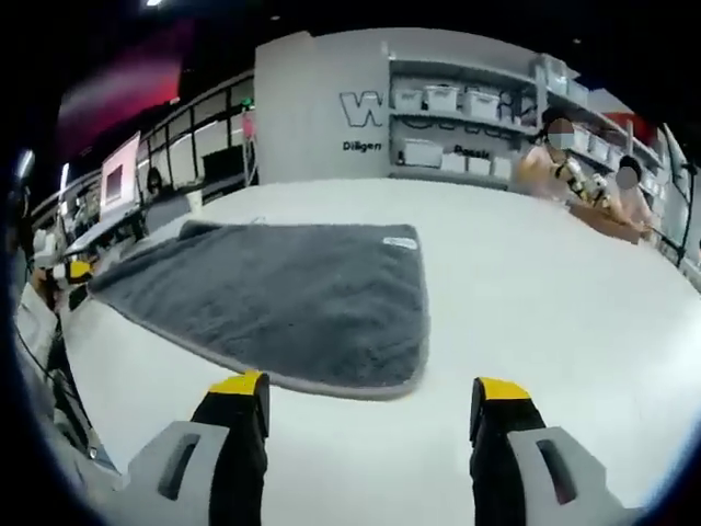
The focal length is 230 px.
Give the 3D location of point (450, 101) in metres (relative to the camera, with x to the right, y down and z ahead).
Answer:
(0.755, -1.489, 1.511)

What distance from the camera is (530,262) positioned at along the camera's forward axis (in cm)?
32.6

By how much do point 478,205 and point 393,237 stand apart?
414 mm

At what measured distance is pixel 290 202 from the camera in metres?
0.693

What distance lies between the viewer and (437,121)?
83.87 inches

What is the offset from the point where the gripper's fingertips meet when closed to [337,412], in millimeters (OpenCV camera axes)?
(-30, 46, 18)

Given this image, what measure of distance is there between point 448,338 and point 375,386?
0.290ft

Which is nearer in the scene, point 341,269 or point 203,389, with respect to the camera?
point 203,389

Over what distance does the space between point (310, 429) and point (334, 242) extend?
29.8cm

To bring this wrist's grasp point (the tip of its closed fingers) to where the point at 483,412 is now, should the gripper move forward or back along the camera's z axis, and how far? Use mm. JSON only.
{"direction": "back", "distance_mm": 57}

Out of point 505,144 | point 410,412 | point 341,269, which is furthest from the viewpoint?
point 505,144

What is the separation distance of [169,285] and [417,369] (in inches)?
15.13

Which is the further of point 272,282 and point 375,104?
point 375,104

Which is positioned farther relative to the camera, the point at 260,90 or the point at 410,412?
the point at 260,90

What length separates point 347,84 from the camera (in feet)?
6.769

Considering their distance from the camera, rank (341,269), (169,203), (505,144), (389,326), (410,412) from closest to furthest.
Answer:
(410,412), (389,326), (341,269), (169,203), (505,144)

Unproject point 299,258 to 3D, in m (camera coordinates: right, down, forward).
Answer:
(-0.097, -0.022, 0.341)

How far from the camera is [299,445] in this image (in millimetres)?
121

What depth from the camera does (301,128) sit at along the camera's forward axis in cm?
239.9

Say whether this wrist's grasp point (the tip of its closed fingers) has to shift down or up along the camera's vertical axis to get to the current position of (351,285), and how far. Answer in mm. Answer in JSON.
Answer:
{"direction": "up", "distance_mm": 40}

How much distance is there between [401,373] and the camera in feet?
0.551

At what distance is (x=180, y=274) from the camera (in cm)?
31.0

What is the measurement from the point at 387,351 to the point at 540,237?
0.487m

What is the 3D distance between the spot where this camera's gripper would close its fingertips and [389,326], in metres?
0.087

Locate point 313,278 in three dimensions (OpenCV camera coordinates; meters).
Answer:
(-0.064, 0.008, 0.291)

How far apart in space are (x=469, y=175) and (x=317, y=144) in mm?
1801

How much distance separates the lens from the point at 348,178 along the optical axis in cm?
267.9
